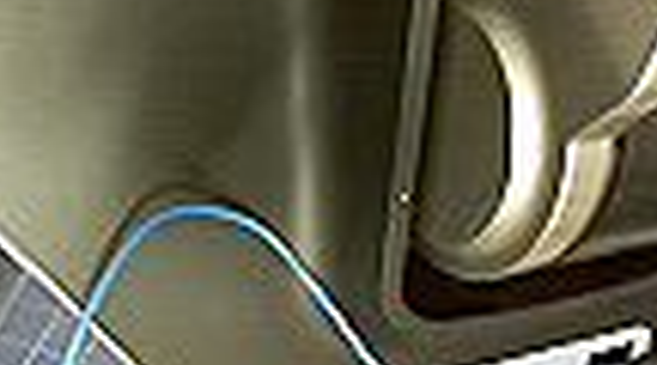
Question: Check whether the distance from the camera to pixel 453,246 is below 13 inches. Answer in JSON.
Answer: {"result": true}

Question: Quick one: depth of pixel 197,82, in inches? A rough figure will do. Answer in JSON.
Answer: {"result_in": 9}

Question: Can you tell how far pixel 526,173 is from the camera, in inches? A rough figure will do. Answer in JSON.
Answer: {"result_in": 8}

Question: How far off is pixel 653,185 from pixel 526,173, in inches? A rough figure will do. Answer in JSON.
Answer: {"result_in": 2}

